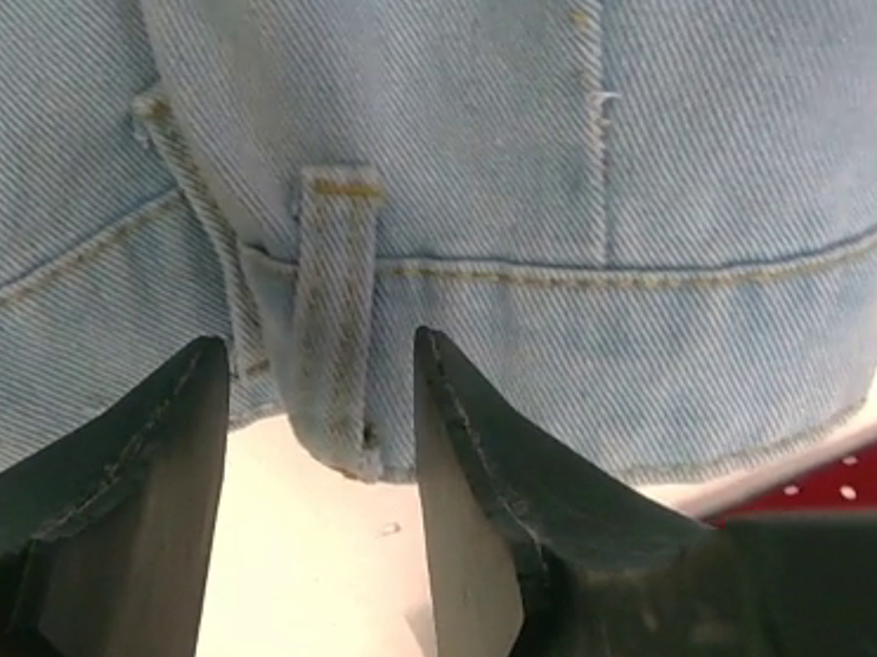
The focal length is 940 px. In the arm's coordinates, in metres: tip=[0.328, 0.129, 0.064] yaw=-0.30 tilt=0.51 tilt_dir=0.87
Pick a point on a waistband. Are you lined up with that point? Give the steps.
Waistband: pixel (346, 298)
Going straight down, the gripper lands at: (312, 335)
Gap right in the image ≈ 0.005 m
Gap up in the image ≈ 0.007 m
Image right, in the arm's axes = (cos(yaw), sin(yaw)) = (cos(-0.30), sin(-0.30)) = (0.955, -0.296)
Image up, in the arm's axes = (-sin(yaw), cos(yaw)) = (0.296, 0.955)
Move = gap right * image right + gap up * image up = 0.005 * (0.955, -0.296) + 0.007 * (0.296, 0.955) = (0.007, 0.005) m
Target = tip + move = (0.328, 0.129) + (0.007, 0.005) = (0.335, 0.134) m
Length of the move = sqrt(0.007^2 + 0.005^2) = 0.009 m
Lined up (within 0.02 m)? 0.009 < 0.02, so yes
